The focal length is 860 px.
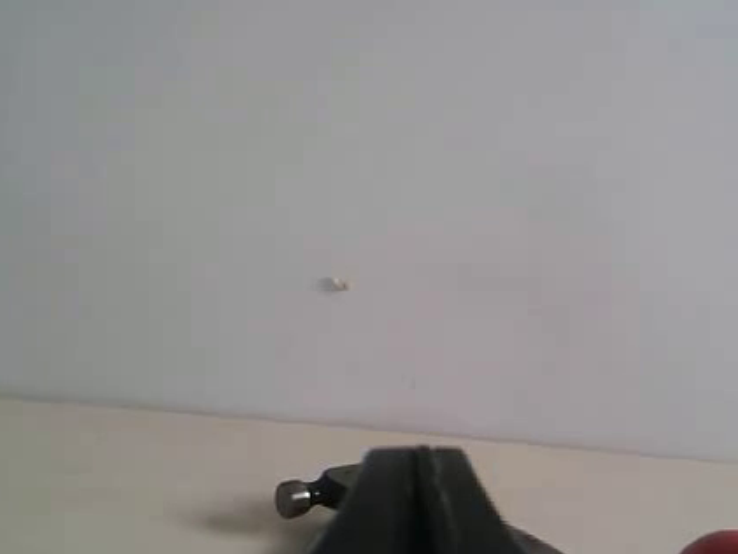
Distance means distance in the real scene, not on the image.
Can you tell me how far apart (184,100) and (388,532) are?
58.2 cm

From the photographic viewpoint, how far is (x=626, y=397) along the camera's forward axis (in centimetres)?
79.4

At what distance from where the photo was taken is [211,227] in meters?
0.670

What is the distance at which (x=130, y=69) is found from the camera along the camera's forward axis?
2.040 ft

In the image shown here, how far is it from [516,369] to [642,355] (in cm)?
12.2

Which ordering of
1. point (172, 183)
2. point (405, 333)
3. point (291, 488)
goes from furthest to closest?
point (405, 333) → point (172, 183) → point (291, 488)

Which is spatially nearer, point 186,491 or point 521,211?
point 186,491

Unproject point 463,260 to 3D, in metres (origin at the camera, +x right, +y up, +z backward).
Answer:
(0.079, 0.014, -0.718)

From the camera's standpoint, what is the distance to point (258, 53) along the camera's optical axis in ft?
2.077

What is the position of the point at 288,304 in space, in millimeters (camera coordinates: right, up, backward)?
(-65, -22, -703)

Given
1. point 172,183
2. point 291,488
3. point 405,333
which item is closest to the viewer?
point 291,488

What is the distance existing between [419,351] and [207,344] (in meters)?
0.177

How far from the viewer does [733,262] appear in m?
0.766

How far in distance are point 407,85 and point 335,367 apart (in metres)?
0.241

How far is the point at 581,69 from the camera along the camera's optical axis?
68.1cm

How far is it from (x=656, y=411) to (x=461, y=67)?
37.9 cm

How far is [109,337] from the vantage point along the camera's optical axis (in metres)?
0.684

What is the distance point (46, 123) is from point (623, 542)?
523mm

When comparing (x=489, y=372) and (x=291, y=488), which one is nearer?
(x=291, y=488)

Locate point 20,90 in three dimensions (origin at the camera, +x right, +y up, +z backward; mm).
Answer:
(-240, 129, -614)

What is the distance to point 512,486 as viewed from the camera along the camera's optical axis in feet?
2.315

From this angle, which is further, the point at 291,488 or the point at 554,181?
the point at 554,181

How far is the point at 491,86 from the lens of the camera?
2.205 ft
